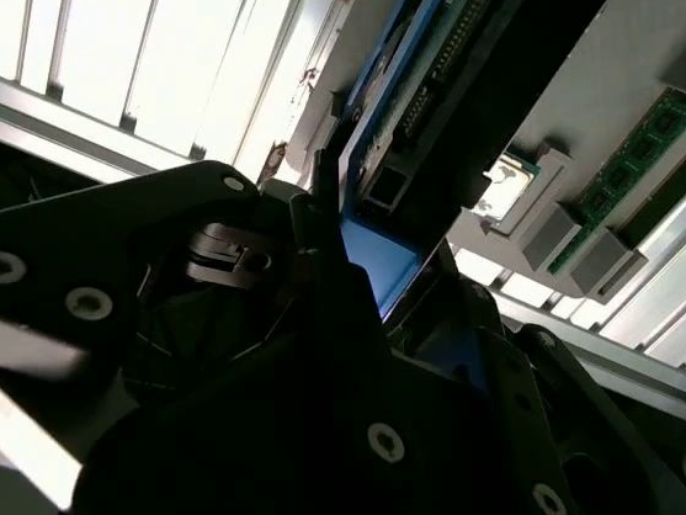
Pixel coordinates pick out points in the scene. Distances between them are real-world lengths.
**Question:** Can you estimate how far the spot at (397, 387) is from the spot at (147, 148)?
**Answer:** about 236 millimeters

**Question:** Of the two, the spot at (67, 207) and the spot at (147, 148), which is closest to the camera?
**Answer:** the spot at (67, 207)

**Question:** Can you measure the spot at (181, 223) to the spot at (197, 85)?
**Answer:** about 182 millimeters

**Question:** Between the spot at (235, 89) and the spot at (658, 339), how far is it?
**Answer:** about 318 millimeters

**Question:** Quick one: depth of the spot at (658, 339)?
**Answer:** about 335 millimeters

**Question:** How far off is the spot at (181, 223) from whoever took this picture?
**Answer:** about 92 millimeters

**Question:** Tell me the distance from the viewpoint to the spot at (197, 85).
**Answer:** about 247 millimeters

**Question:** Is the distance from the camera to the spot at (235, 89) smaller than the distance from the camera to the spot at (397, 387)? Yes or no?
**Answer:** no

